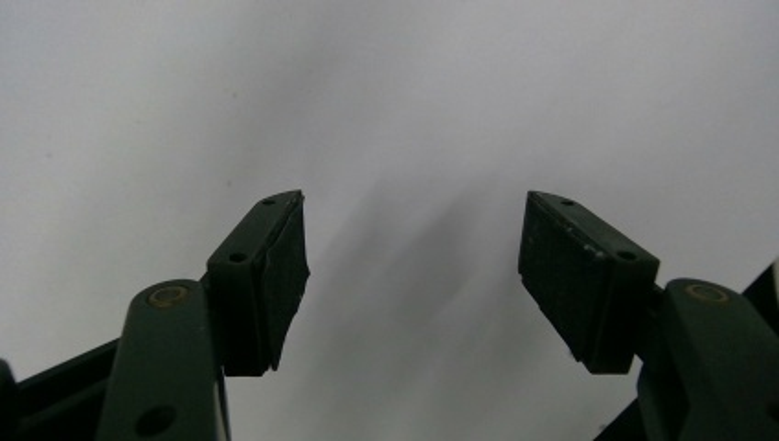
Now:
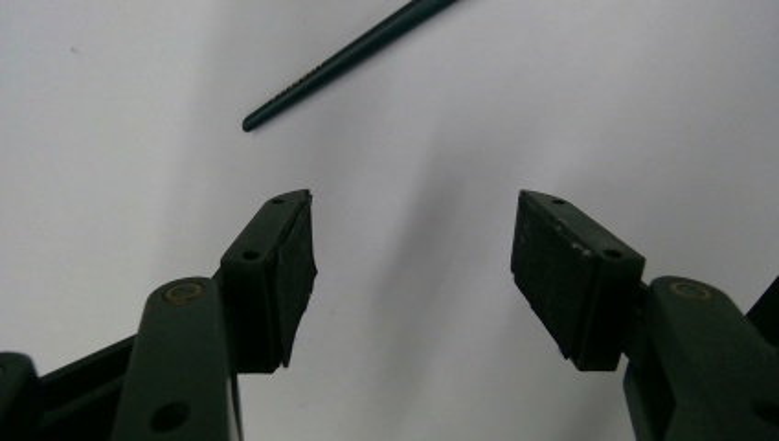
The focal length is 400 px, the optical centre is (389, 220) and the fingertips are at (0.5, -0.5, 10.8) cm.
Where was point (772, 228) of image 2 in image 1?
[772, 220]
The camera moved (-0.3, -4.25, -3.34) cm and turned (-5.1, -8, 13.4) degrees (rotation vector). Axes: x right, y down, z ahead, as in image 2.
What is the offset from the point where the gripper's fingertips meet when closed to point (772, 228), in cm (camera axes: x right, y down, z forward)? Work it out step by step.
Same point in image 1: (772, 220)
Lens distortion: small
Corrected for the turn = (772, 220) rotated by (5.1, 8, -13.4) degrees = (886, 69)
Shift in y = 69 - 228 = -159 px
Pixels from centre = 69 - 220 = -151 px
Depth = (focal length × move down - pixels from centre × move ahead) / shift = (400 × (-4.25) - (-151) × (-3.34)) / (-159) = (-1700 - 504.34) / (-159) = -2204.34 / (-159) = 13.9 cm
Right of the camera = (x - centre x) × depth / focal length = (772 - 389) × 13.9 / 400 = 13.3 cm
Down from the camera = (y - centre y) × depth / focal length = (228 - 220) × 13.9 / 400 = 0.3 cm
Offset = (right, down, depth) - fingertips = (13.3, 0.3, 13.9) - (0.5, -0.5, 10.8) = (12.8, 0.8, 3.1) cm
Would the fingertips close on that exact spot? no
